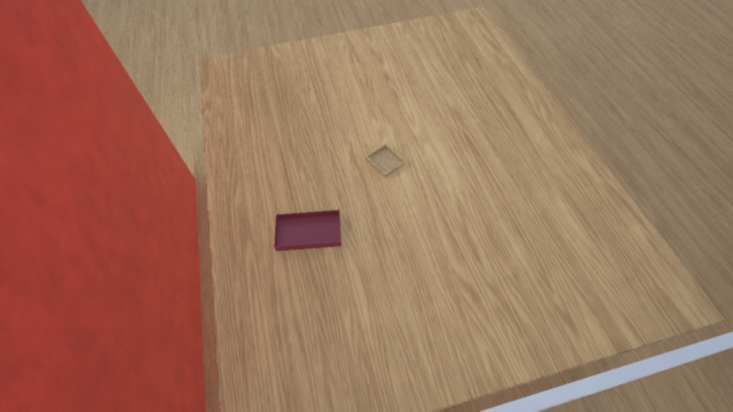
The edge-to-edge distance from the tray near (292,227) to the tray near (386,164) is 0.169m.
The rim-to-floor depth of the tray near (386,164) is 0.016m.
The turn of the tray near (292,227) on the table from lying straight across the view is 4 deg.
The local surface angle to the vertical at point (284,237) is 90 deg.
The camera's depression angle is 57 deg.
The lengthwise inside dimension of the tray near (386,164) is 0.081m.
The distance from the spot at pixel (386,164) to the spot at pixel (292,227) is 0.325m.
